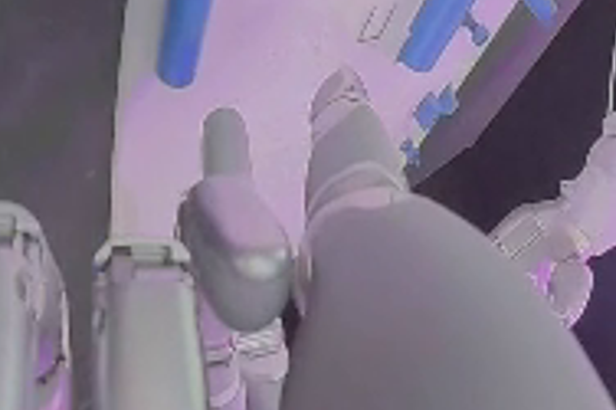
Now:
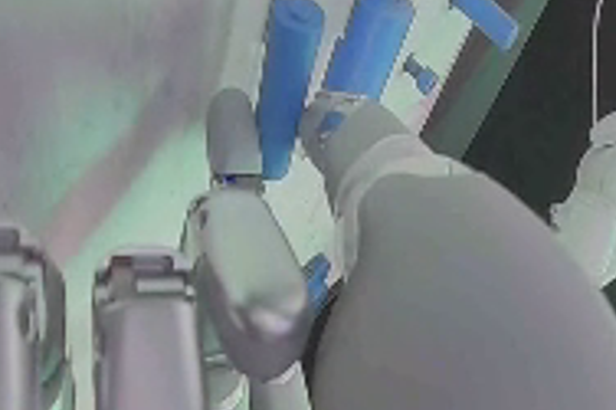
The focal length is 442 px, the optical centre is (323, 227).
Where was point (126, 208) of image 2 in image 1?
[278, 58]
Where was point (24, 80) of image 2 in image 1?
out of view
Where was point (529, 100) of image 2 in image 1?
[549, 88]
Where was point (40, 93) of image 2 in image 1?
out of view
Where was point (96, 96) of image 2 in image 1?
out of view
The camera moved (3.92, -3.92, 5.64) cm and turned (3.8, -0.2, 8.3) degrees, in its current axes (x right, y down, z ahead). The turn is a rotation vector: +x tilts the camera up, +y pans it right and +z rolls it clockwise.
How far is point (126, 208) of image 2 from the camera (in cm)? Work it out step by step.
Match in image 1: (278, 58)
Lens distortion: too large to triangulate
Depth by eye ~ 14.0 cm
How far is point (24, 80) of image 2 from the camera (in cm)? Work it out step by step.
Match in image 1: out of view, so can't triangulate
Depth by eye ~ 8.5 cm
